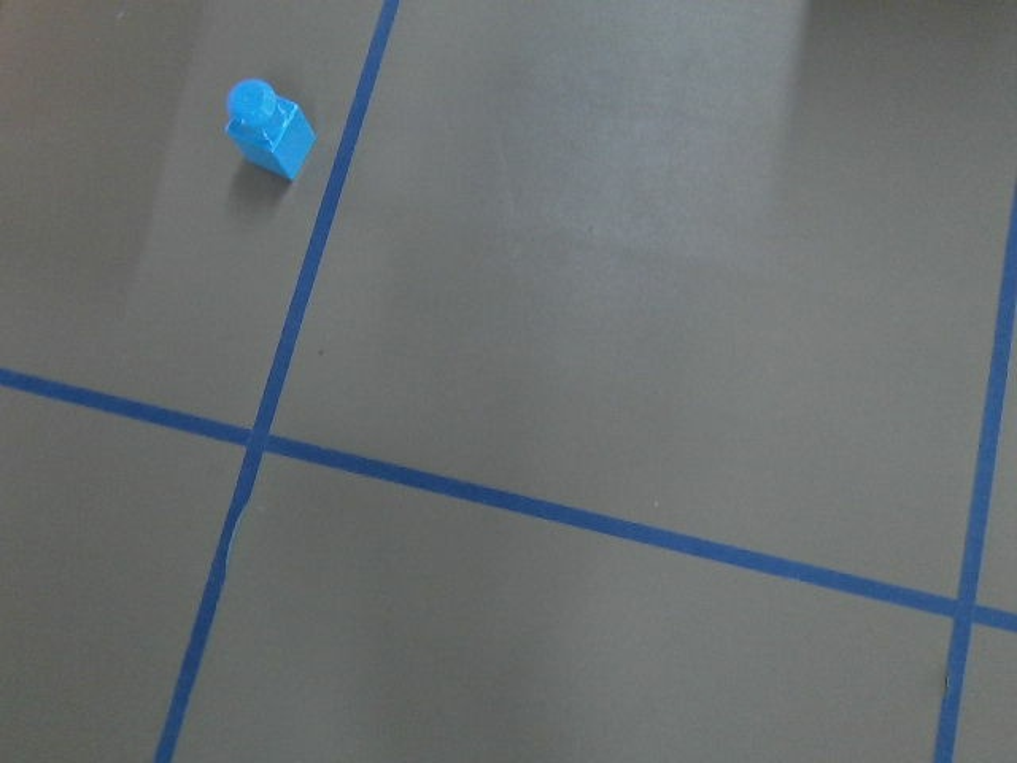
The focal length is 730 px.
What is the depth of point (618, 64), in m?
0.452
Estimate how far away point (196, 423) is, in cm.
42.0
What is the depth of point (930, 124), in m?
0.443
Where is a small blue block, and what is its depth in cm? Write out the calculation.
Location: (270, 127)
Opposite edges: (228, 100), (305, 156)
Size in pixels = sqrt((305 - 228)^2 + (156 - 100)^2) = 95 px
True size ≈ 5.4 cm
Depth = focal length * true size / size in pixels = 730 * 5.4 / 95 = 41.5 cm
